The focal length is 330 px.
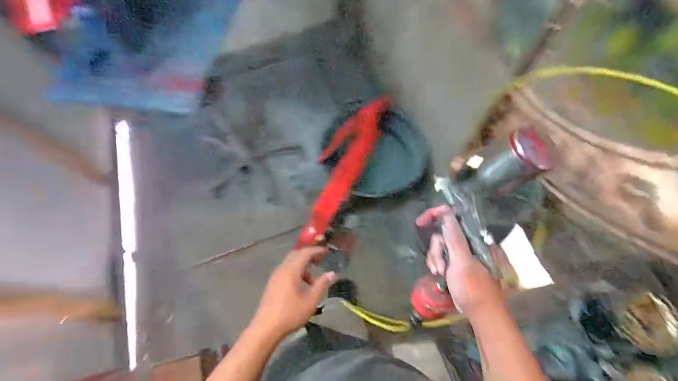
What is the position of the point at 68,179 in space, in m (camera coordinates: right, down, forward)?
(-1.419, -0.056, 1.748)

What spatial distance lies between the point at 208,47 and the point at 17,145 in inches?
39.48

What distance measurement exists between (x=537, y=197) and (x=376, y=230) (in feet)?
2.393

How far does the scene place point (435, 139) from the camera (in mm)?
1397

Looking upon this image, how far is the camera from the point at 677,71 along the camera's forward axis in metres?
0.579

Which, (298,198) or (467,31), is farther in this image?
(298,198)

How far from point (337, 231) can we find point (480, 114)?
0.825 metres

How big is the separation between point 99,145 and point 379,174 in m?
1.511

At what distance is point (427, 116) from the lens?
138.4 cm

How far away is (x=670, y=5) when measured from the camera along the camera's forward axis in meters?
0.551

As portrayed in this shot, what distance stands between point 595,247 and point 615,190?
196mm

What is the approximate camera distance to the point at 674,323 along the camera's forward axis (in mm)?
583

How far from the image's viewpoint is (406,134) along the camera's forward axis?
1.478 metres

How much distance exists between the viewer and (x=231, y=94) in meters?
1.647

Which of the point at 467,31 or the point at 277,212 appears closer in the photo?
the point at 467,31

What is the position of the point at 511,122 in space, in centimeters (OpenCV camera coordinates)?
(54.1, -21.2, 104.5)

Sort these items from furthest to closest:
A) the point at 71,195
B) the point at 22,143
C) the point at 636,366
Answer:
1. the point at 71,195
2. the point at 22,143
3. the point at 636,366

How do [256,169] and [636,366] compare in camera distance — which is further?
[256,169]

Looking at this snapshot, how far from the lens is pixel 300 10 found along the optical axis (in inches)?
61.05

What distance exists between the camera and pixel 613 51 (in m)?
0.682

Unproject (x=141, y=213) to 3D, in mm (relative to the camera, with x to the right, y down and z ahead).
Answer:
(-1059, 121, 1784)

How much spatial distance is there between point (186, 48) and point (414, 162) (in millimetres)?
1139

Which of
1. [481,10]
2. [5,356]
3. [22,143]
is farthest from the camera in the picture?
[22,143]
